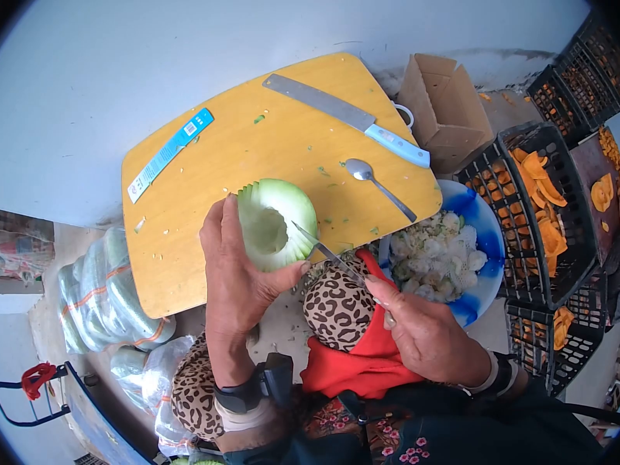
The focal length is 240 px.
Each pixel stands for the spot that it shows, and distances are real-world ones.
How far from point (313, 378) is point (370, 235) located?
23.1cm

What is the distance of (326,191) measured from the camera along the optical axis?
1.221ft

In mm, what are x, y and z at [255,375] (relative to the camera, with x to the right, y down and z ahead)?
(-61, 159, 227)

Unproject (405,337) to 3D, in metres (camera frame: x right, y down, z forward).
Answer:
(0.092, 0.101, 0.200)

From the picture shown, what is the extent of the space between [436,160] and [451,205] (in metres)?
0.136

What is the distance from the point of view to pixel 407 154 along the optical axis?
1.133 ft

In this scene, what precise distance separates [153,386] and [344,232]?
0.639 metres

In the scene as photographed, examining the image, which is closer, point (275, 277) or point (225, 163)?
point (275, 277)

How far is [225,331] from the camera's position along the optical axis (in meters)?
0.200

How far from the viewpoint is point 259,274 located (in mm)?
225

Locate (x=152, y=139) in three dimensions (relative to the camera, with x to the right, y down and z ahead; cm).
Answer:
(-35.6, -21.3, 42.2)

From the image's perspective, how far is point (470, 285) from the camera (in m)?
0.545

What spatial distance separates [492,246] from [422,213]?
1.204ft

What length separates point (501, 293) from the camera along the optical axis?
0.538 m

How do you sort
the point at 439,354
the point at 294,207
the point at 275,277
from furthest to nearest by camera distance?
the point at 294,207, the point at 275,277, the point at 439,354

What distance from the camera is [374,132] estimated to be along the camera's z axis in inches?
14.12

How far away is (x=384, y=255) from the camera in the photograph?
1.672 ft

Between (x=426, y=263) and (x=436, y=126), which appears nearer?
(x=436, y=126)

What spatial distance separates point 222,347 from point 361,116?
0.398m

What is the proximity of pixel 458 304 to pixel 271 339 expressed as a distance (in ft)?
1.778

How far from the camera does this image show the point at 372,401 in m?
0.239

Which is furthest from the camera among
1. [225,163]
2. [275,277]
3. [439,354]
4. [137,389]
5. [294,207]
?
[137,389]

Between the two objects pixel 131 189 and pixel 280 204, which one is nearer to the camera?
pixel 280 204
